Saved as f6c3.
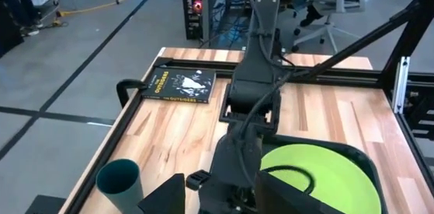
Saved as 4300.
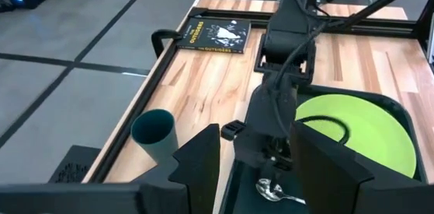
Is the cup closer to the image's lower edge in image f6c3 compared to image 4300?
Yes

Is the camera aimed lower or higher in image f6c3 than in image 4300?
Higher

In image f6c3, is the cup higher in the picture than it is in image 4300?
No

